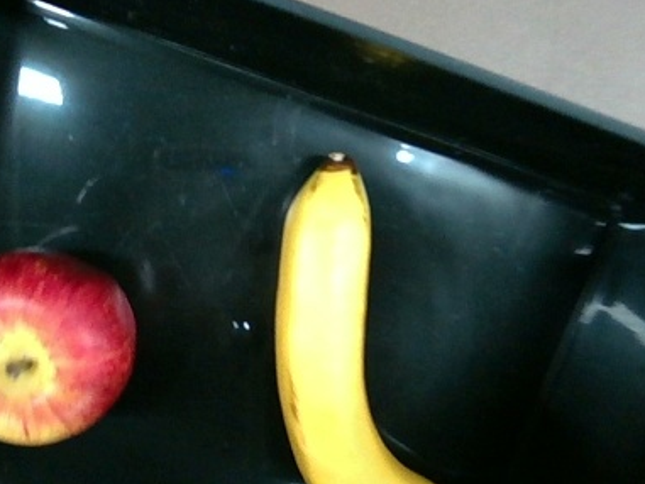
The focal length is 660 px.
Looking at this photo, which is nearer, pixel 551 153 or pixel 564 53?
pixel 551 153

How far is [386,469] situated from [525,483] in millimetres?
80

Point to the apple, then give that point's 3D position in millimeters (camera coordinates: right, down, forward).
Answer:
(34,347), at (-102, 37, 224)

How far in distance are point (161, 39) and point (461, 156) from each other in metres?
0.139

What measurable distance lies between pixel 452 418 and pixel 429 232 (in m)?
0.093

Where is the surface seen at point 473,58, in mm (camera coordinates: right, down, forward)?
(65, -79, 297)

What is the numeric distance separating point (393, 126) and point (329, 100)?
0.100 feet

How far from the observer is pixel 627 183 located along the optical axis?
0.881ft

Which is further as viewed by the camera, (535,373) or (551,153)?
(535,373)

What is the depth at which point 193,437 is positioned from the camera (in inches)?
11.97

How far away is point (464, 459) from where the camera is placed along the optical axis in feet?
1.055

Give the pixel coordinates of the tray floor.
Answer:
(158, 161)

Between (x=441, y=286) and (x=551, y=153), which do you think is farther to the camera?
(x=441, y=286)

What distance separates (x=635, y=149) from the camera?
0.215m

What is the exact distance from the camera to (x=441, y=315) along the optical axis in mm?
310

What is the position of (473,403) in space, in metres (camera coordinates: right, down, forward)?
(0.073, 0.079, 0.318)

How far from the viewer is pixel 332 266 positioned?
0.856ft

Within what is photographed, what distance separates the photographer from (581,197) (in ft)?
1.016

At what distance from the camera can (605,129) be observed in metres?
0.203
